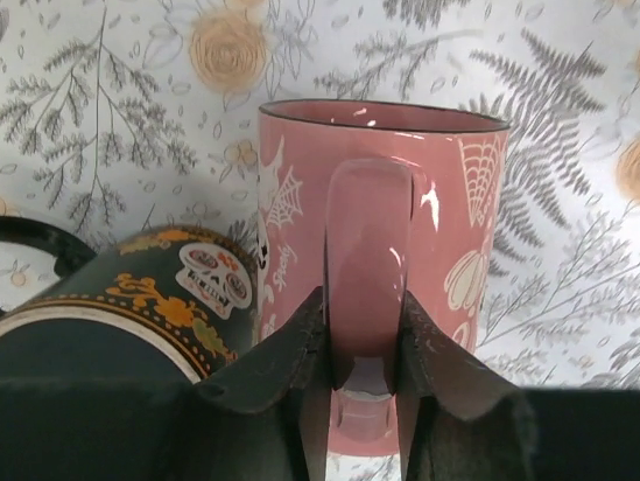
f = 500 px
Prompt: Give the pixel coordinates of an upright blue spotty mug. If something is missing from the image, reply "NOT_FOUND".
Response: NOT_FOUND

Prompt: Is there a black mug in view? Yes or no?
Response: yes

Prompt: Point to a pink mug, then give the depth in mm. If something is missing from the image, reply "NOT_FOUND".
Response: x=451, y=220, 143 mm

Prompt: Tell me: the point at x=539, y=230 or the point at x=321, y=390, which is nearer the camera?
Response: the point at x=321, y=390

